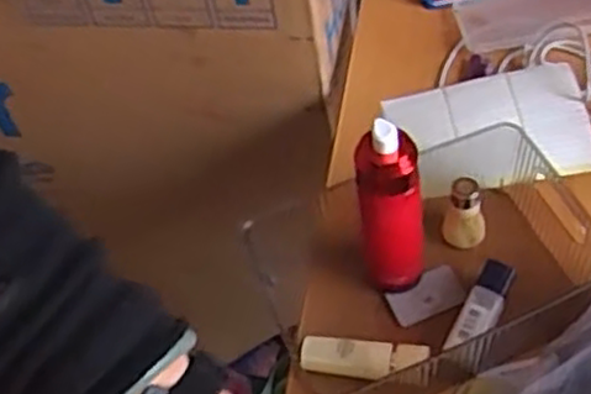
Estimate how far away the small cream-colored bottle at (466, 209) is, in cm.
63.7
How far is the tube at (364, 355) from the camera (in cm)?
59.0
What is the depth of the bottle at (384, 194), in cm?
57.7
